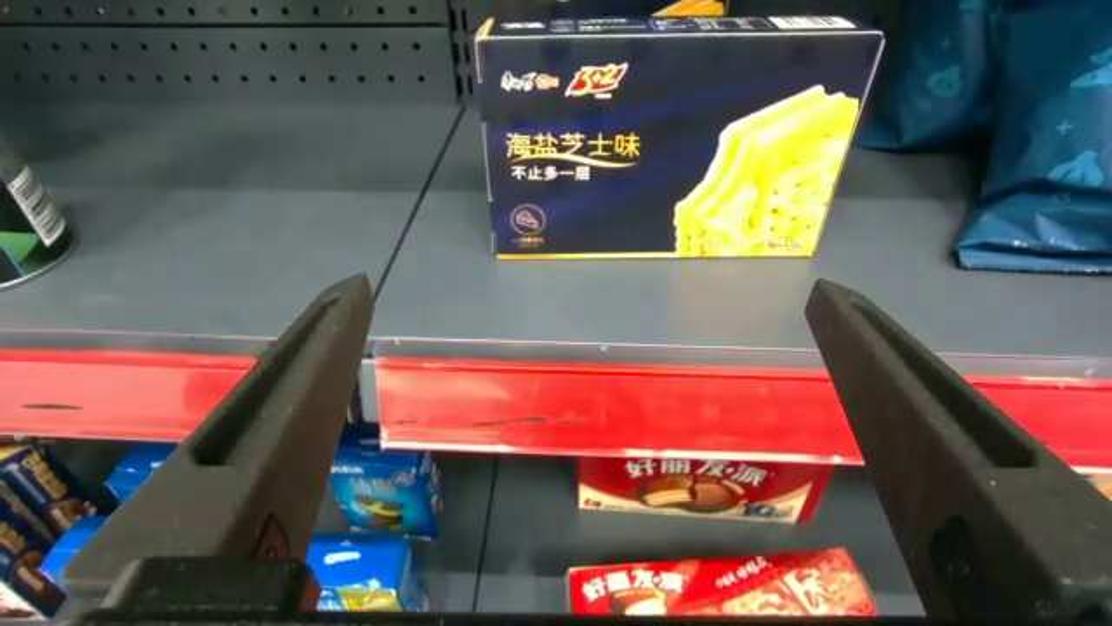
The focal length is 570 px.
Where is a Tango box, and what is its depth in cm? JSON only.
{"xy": [669, 122], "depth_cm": 26.2}
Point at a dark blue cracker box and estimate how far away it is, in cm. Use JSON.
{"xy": [384, 480], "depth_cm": 54.7}
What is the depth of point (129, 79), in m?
0.474
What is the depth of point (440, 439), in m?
0.258
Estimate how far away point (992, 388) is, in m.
0.234
